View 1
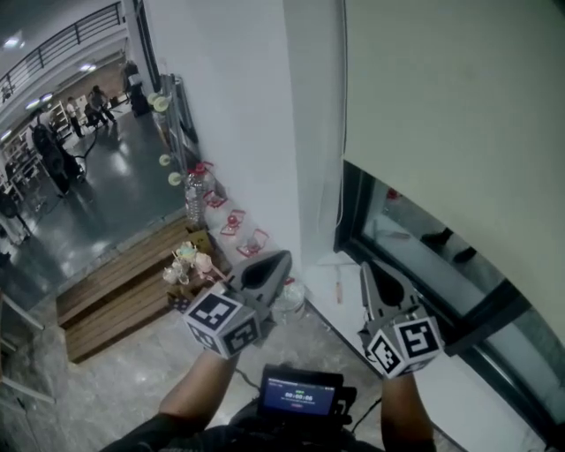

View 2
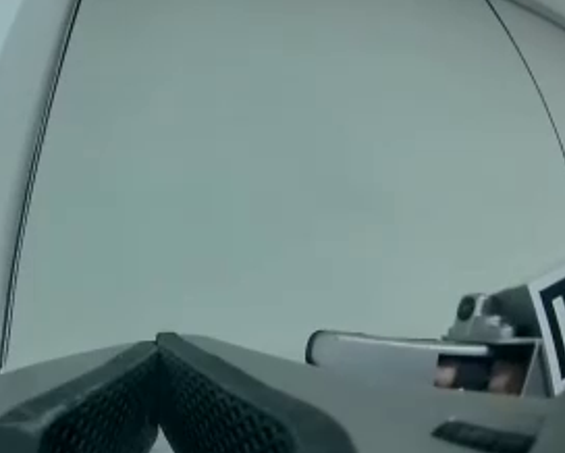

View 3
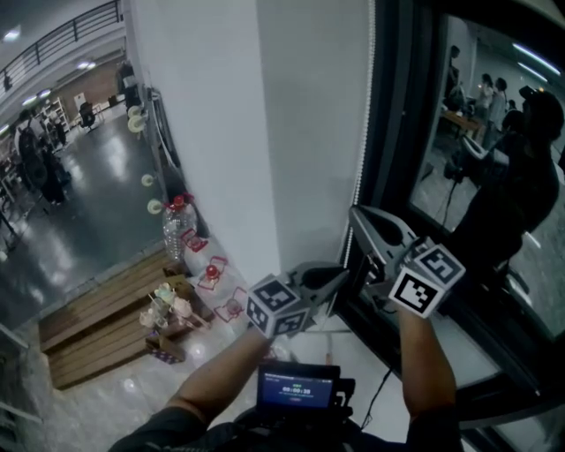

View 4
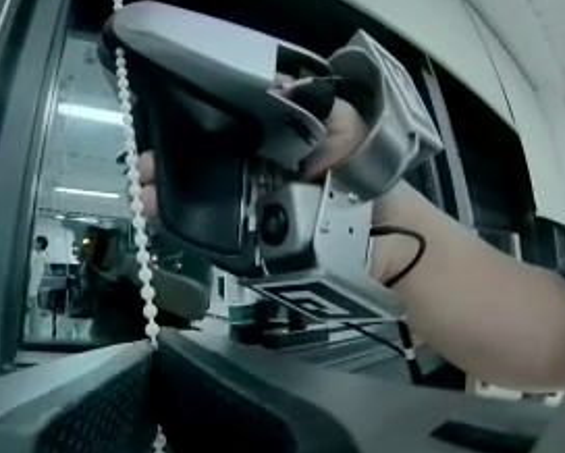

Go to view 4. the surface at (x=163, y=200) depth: 14.7 cm
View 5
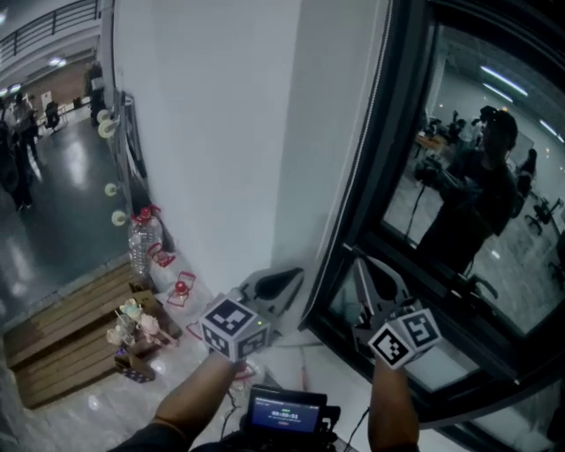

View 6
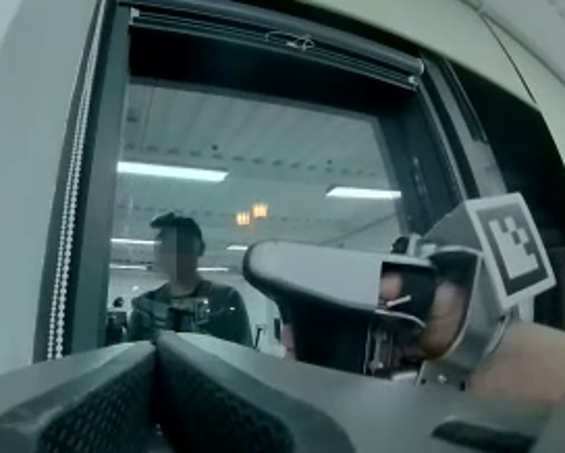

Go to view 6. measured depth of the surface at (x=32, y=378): 5.9 cm
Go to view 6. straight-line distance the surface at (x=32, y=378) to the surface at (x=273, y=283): 13.9 cm
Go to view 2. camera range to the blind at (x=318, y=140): 74.3 cm
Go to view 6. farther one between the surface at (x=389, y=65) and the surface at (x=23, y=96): the surface at (x=389, y=65)
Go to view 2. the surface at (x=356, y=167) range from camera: 75.6 cm
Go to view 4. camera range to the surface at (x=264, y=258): 15.0 cm
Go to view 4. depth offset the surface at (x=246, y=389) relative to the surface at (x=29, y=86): -15.7 cm
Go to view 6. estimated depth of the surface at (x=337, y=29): 72.4 cm
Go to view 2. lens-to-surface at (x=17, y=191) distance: 47.9 cm
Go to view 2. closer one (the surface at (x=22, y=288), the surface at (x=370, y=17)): the surface at (x=22, y=288)
